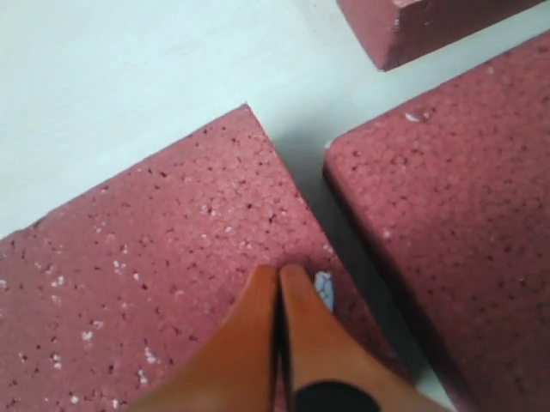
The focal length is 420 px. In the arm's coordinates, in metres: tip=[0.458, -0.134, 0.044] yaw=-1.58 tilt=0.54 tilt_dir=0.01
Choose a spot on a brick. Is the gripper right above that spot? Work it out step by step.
Brick: at (442, 180)
Spot straight below the gripper: (279, 296)
Offset right in the image: about 0.052 m
Offset up in the image: about 0.036 m
Image right, in the arm's axes = (cos(yaw), sin(yaw)) = (cos(-1.58), sin(-1.58)) = (-0.009, -1.000)
Image up, in the arm's axes = (-sin(yaw), cos(yaw)) = (1.000, -0.009)
Move = offset right * image right + offset up * image up = 0.052 * (-0.009, -1.000) + 0.036 * (1.000, -0.009) = (0.036, -0.052) m
New position = tip + move = (0.458, -0.134) + (0.036, -0.052) = (0.494, -0.186) m
Distance to move = sqrt(0.036^2 + (-0.052)^2) = 0.063 m
Lined up (within 0.02 m)? 0.063 >= 0.02, so no
